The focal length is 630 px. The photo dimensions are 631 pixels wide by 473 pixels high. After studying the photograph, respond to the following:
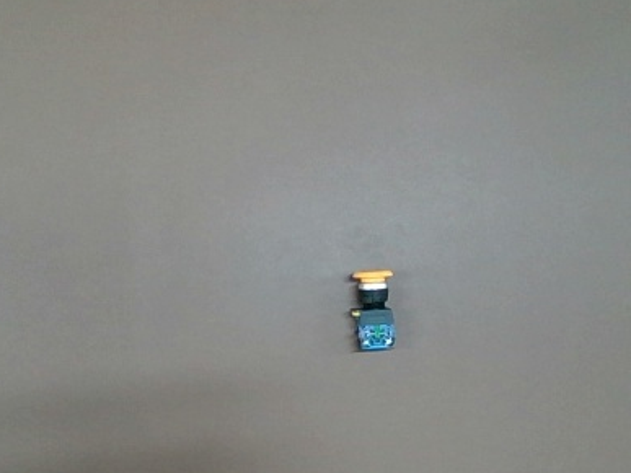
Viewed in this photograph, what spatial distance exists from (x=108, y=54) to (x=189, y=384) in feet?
1.127

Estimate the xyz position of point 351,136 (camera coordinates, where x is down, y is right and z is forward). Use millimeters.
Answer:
(-99, 35, 653)

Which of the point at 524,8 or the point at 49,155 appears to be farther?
the point at 524,8

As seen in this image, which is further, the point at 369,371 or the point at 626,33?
the point at 626,33

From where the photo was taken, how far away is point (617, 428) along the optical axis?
2.114ft

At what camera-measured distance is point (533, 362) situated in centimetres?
64.4

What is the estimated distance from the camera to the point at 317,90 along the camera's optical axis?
655 mm

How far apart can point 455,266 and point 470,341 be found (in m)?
0.077

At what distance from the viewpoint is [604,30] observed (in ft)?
2.232

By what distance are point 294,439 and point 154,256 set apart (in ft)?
0.762

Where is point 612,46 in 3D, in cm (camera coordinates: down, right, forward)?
(-19.0, 29.9, 67.9)

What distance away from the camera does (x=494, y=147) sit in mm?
661

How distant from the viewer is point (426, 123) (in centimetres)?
65.9

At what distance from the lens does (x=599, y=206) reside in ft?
2.177

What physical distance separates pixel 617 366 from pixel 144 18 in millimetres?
595

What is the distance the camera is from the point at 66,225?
625mm

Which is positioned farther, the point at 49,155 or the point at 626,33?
the point at 626,33

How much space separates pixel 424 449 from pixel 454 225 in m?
0.228

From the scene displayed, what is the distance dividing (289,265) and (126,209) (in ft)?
0.570

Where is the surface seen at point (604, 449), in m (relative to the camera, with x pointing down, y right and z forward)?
(0.217, 0.293, 0.642)

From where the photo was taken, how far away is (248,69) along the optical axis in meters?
0.652
